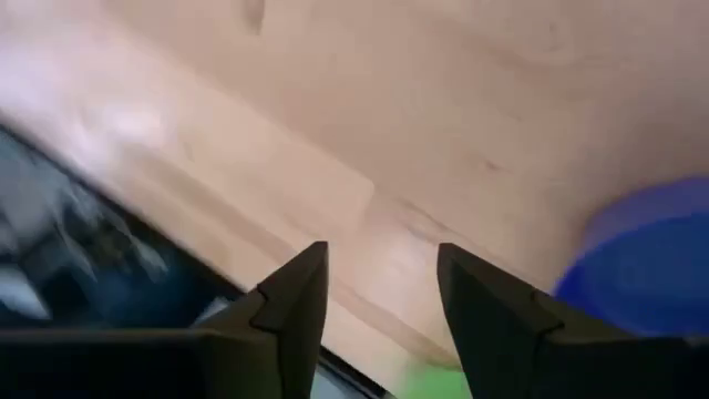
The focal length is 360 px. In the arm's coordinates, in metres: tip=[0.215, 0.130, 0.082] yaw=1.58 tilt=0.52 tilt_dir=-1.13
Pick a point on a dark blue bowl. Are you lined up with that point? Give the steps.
Dark blue bowl: at (649, 261)
Where the gripper would land: (462, 143)
Gap right in the picture ≈ 0.096 m
Gap up in the picture ≈ -0.042 m
Picture right, in the arm's axes = (cos(yaw), sin(yaw)) = (cos(1.58), sin(1.58)) = (-0.009, 1.000)
Picture up, in the arm's axes = (-sin(yaw), cos(yaw)) = (-1.000, -0.009)
Move = gap right × picture right + gap up × picture up = 0.096 × (-0.009, 1.000) + (-0.042) × (-1.000, -0.009) = (0.041, 0.096) m
Goal = tip + move = (0.215, 0.130) + (0.041, 0.096) = (0.256, 0.226) m
Distance to move = √(0.041² + 0.096²) = 0.104 m
Lined up (within 0.02 m)? 0.104 ≥ 0.02, so no
